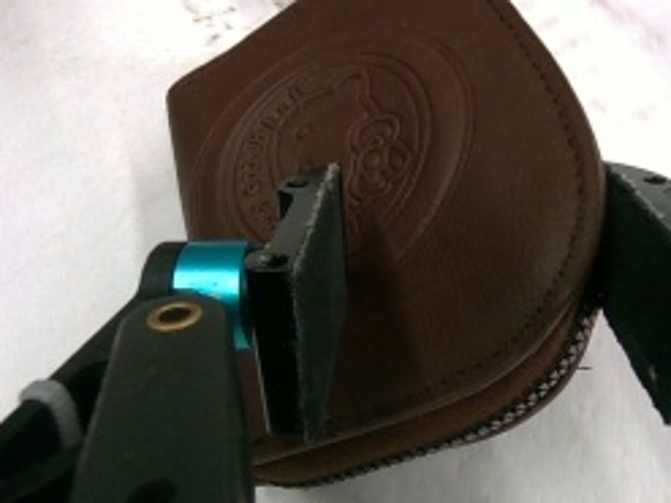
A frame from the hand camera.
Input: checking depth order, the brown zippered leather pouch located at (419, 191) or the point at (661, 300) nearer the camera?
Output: The point at (661, 300)
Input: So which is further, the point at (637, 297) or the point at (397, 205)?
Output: The point at (397, 205)
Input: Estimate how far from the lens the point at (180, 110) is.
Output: 17.1 centimeters
